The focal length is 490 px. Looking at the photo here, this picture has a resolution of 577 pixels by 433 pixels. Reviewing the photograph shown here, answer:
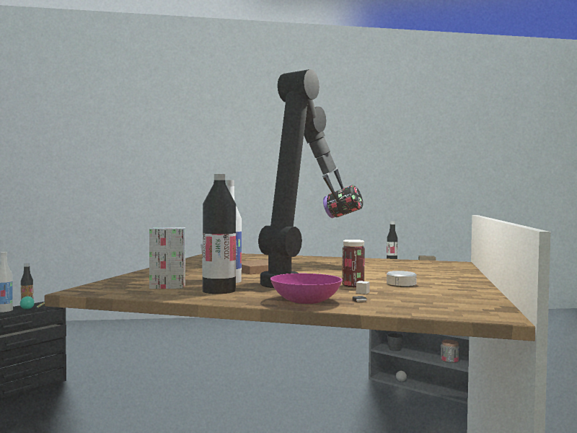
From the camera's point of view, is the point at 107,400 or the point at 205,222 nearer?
the point at 205,222

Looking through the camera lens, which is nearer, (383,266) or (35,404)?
(383,266)

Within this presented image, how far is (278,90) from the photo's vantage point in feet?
4.785

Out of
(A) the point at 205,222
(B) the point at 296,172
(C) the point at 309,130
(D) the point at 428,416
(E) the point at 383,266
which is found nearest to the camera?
(A) the point at 205,222

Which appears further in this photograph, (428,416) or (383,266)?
(428,416)

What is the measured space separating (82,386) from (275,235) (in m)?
1.853

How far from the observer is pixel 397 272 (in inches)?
56.84

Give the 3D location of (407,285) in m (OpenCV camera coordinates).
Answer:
(0.336, 0.195, 1.395)

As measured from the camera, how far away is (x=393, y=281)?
1406 millimetres

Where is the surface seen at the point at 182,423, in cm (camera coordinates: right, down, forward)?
(-47.5, 92.6, 220.2)

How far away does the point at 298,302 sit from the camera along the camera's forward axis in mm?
1162

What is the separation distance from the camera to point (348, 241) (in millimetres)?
1386

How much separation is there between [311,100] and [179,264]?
2.102 ft

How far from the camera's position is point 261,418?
7.414 feet

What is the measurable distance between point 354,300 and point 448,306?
0.719 ft

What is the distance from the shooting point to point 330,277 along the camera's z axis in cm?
125.4

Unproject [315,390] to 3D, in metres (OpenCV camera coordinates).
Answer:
(0.142, 0.918, 2.597)

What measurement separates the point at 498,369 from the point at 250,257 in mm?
1041

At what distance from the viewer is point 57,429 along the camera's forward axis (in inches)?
84.39

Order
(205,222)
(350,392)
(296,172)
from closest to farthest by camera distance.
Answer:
(205,222) → (296,172) → (350,392)

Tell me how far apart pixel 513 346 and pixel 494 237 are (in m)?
0.383

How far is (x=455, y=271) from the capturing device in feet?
5.612

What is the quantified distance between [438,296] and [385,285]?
19.3 centimetres
